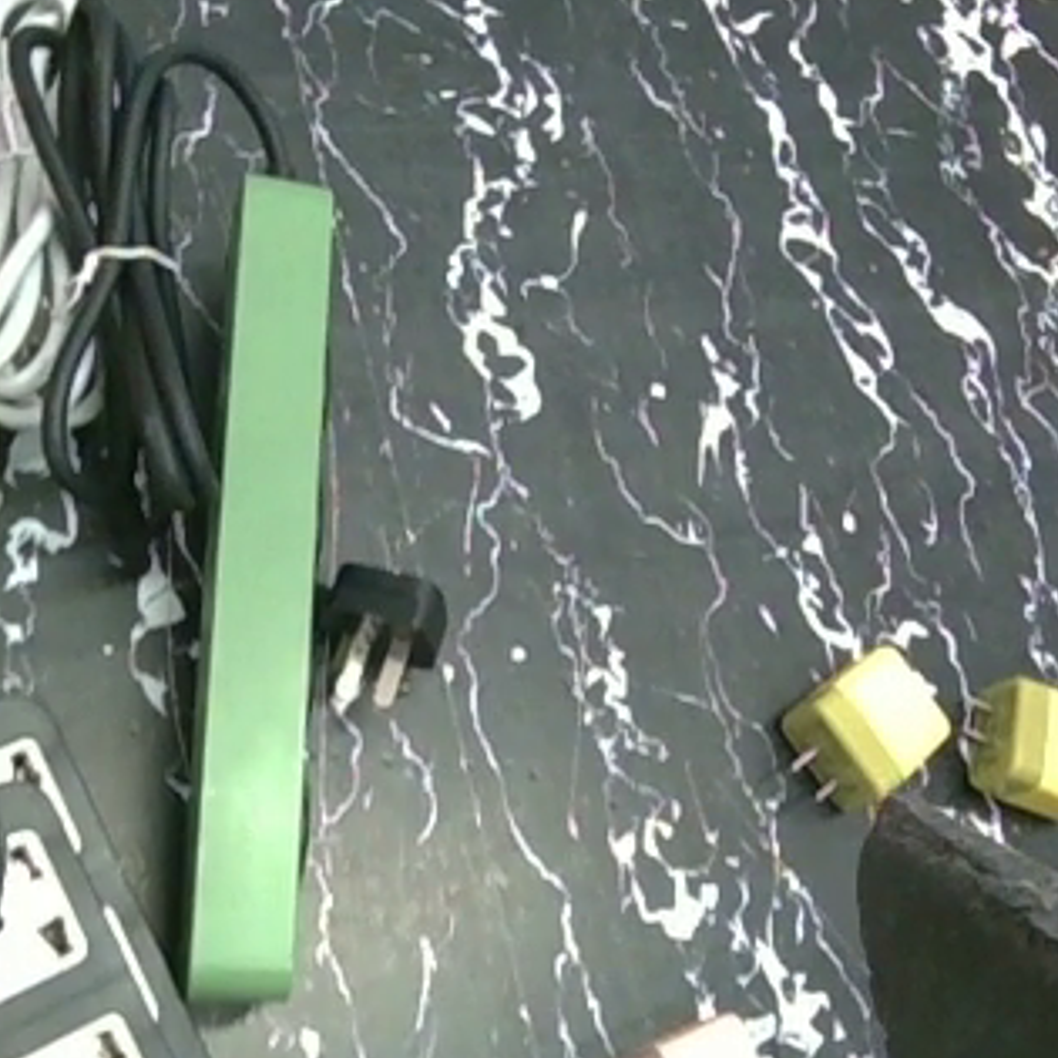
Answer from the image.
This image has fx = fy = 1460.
A ruler laid along the long green plastic power strip at pixel (273, 384) would read about 242 millimetres.
The width across the long green plastic power strip at pixel (273, 384) works out to 30 millimetres.
Of the plug at pixel (868, 727) and the long green plastic power strip at pixel (273, 384), the one sitting further away is the plug.
From the long green plastic power strip at pixel (273, 384) to the plug at pixel (868, 727) it is 234 millimetres.
